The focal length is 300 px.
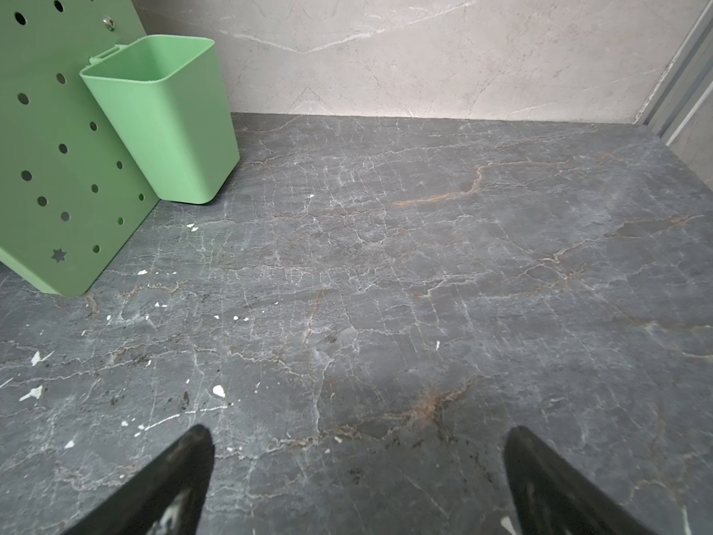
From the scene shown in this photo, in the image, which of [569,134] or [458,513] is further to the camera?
[569,134]

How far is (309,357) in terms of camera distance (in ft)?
0.616

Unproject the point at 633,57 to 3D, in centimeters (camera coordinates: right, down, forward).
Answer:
(32.5, -22.9, 34.3)

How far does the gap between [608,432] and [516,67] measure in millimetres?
378

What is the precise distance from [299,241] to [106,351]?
14.4cm

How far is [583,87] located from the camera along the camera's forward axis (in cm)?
36.8

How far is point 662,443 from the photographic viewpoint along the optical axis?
5.96 inches

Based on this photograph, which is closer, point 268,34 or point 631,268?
point 631,268

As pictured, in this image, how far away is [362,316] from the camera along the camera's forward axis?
0.204m

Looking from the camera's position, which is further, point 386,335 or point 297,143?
point 297,143

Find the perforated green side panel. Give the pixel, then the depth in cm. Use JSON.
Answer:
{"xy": [21, 162], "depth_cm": 18.3}

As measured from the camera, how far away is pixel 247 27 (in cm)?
36.7

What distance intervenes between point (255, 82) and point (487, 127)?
1.008 feet

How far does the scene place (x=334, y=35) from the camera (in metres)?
0.363

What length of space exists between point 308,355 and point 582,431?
157mm

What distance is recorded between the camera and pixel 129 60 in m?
0.241

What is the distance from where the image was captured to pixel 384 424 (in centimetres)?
16.2

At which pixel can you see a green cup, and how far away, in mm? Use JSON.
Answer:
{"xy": [169, 125], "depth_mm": 218}

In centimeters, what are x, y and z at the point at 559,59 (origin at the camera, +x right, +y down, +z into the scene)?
(24.3, -23.1, 35.2)
